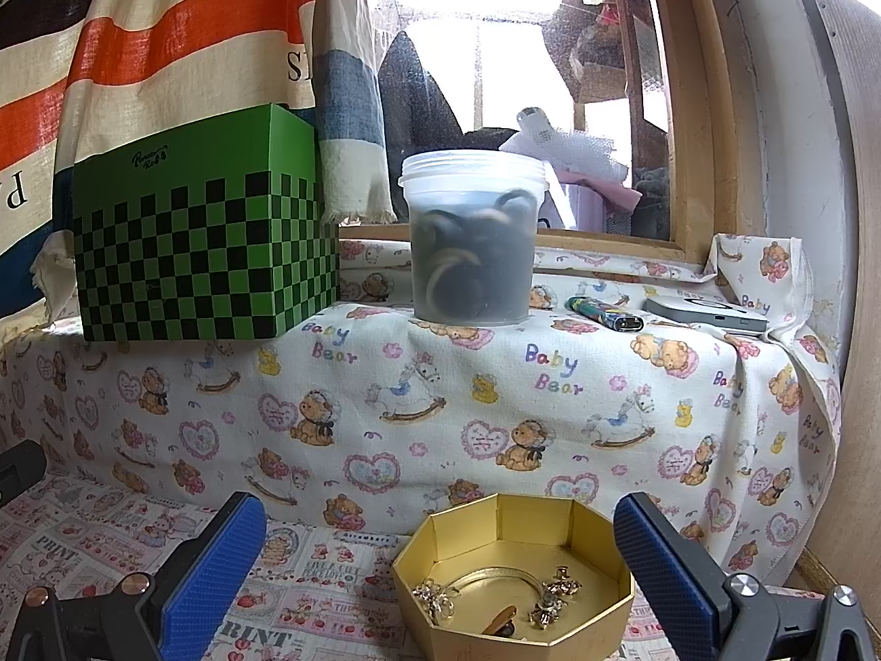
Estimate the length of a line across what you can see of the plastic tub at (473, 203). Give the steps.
True size ~ 7.6 cm
Edges: (411, 237), (534, 237)
Size in the image = 534 - 411 = 123 px
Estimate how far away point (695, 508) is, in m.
0.26
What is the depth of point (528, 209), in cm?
23.2
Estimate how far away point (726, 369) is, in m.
0.23
